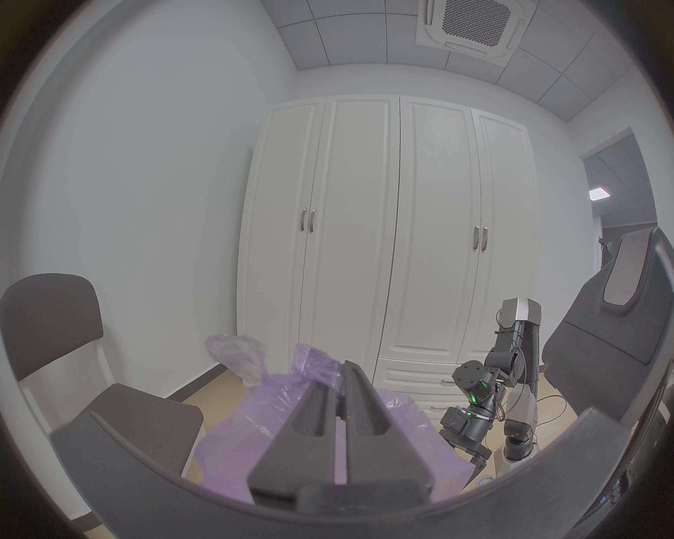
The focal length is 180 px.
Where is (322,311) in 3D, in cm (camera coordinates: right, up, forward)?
(-6.2, -19.2, 83.7)

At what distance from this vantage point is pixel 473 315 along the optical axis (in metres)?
0.701

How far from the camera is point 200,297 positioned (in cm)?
89.8

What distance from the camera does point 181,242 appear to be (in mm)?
736

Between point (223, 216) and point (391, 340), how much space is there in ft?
3.870

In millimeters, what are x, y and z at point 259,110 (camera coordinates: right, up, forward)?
(-584, 1228, 1041)

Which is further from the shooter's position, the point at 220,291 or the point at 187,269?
the point at 220,291

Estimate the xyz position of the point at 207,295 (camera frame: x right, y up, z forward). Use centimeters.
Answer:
(-77.6, -15.5, 95.5)

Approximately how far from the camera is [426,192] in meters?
0.714

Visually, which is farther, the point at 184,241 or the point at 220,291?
the point at 220,291

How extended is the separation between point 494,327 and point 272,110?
5.434 feet

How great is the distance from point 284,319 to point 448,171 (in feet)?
3.479

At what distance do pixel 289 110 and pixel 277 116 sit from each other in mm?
78

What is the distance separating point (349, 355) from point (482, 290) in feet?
2.284

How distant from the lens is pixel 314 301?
2.761 feet

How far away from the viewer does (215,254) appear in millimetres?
980

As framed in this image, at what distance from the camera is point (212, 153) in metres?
0.795

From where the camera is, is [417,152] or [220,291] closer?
[417,152]

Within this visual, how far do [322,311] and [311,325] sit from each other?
94 millimetres

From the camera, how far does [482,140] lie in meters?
0.630

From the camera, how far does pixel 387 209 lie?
2.468ft
